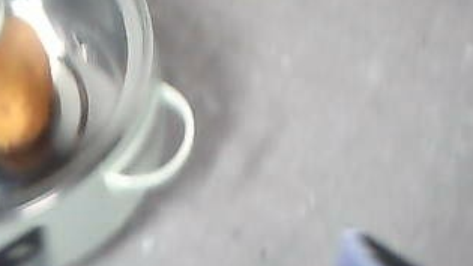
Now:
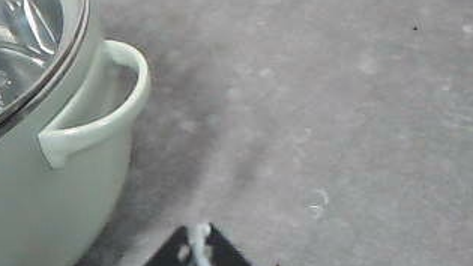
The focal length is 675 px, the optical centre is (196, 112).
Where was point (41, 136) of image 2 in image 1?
[107, 178]
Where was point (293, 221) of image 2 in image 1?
[283, 214]
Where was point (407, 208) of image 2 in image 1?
[373, 220]
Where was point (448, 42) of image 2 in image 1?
[448, 61]
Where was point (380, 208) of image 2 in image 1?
[352, 215]
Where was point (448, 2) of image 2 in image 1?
[461, 14]
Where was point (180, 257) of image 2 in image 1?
on the gripper
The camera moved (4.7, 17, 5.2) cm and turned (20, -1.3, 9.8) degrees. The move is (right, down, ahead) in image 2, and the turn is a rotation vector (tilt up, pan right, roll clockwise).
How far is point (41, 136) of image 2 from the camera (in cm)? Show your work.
Same point in image 1: (107, 178)
Lens distortion: small
Corrected for the turn = (107, 178) rotated by (-20, 1.3, -9.8) degrees = (149, 449)
Shift in y = 449 - 136 = 313 px
Pixels from centre = 449 - 112 = 337 px
Depth = (focal length * move down - pixels from centre * move ahead) / shift = (675 * 17 - 337 * 5.2) / 313 = (11475 - 1752.4) / 313 = 9722.6 / 313 = 31.1 cm
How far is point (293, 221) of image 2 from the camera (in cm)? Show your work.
Same point in image 1: (283, 214)
Lens distortion: small
Corrected for the turn = (283, 214) rotated by (-20, 1.3, -9.8) degrees = (350, 458)
Shift in y = 458 - 221 = 237 px
Pixels from centre = 458 - 112 = 346 px
Depth = (focal length * move down - pixels from centre * move ahead) / shift = (675 * 17 - 346 * 5.2) / 237 = (11475 - 1799.2) / 237 = 9675.8 / 237 = 40.8 cm
